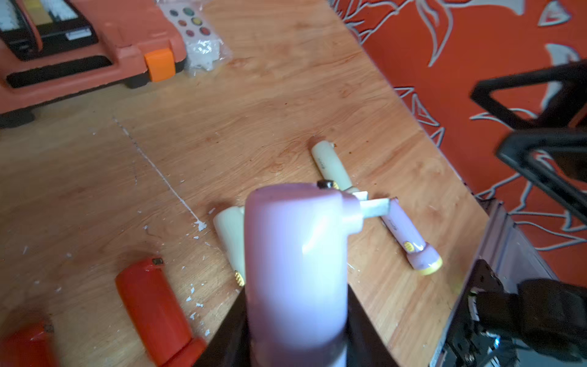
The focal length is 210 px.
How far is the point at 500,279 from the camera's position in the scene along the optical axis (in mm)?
433

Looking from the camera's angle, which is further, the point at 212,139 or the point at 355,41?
the point at 355,41

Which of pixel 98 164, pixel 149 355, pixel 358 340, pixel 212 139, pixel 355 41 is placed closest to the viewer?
pixel 358 340

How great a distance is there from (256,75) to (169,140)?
192 mm

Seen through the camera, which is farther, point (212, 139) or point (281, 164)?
point (281, 164)

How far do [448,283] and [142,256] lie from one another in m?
0.486

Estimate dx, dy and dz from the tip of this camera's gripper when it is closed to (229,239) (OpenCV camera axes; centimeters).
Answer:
(-7.7, 1.6, 14.0)

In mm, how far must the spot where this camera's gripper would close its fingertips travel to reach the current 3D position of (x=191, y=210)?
211

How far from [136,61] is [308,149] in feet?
0.859

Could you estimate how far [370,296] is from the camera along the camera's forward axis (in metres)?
0.311

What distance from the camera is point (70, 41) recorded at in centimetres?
20.8

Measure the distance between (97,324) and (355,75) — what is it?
0.581m

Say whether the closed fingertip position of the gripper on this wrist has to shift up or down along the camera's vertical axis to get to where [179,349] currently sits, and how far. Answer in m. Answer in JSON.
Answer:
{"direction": "down", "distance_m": 0.094}

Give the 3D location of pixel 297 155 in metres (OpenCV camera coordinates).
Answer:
(0.002, -0.035, 0.353)

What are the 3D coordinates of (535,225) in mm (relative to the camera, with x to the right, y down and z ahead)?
(616, 118, 529)

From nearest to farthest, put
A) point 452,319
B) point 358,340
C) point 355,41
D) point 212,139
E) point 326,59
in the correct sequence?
1. point 358,340
2. point 212,139
3. point 452,319
4. point 326,59
5. point 355,41

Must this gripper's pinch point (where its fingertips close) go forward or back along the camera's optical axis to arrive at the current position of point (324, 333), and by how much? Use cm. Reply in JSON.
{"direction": "back", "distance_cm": 2.9}

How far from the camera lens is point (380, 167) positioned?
0.422 metres

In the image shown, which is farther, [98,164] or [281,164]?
[281,164]

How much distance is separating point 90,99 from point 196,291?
26.0 centimetres

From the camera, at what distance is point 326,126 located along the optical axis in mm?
404

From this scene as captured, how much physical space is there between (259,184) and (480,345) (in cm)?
45.1

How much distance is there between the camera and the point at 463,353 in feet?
1.089

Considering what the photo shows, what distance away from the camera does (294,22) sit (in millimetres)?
487

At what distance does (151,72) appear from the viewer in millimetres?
275

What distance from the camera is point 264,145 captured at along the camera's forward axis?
1.094ft

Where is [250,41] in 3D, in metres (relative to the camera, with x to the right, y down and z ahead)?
(-0.092, -0.253, 0.407)
